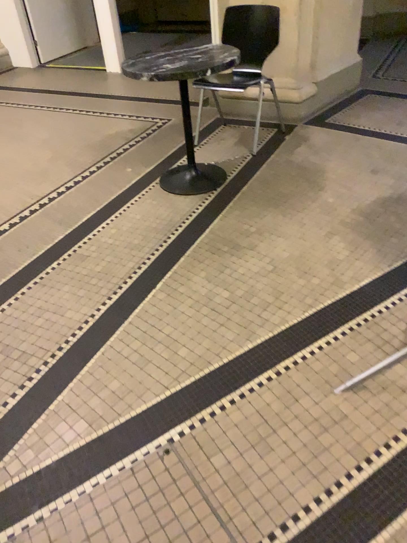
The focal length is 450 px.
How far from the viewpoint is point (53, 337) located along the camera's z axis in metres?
1.81

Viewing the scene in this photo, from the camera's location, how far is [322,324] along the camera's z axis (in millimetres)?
1754

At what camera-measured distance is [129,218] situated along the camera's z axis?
2.52m

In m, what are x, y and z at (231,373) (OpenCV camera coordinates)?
(0.10, 0.38, 1.60)

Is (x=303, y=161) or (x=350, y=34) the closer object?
(x=303, y=161)

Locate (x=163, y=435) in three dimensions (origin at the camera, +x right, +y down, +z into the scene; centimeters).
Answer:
(-12, 53, 142)

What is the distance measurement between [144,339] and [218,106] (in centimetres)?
265

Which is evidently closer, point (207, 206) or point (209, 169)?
point (207, 206)

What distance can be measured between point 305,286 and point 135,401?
34.2 inches

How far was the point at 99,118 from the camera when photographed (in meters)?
3.98

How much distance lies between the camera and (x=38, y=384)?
1625 millimetres

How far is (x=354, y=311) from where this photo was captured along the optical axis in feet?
5.89

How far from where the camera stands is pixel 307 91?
3525 mm

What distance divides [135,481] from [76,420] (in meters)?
0.31

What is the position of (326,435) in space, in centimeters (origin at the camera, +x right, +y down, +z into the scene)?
(38, 52, 138)

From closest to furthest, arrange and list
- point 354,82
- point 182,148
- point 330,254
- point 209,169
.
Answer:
1. point 330,254
2. point 209,169
3. point 182,148
4. point 354,82

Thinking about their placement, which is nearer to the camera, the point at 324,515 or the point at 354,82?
the point at 324,515

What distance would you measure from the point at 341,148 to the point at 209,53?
1137 millimetres

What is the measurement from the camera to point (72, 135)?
370 centimetres

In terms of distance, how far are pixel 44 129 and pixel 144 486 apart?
339 centimetres

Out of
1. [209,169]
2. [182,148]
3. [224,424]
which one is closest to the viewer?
[224,424]

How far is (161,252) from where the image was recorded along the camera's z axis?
2232 millimetres

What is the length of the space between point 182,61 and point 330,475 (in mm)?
2051
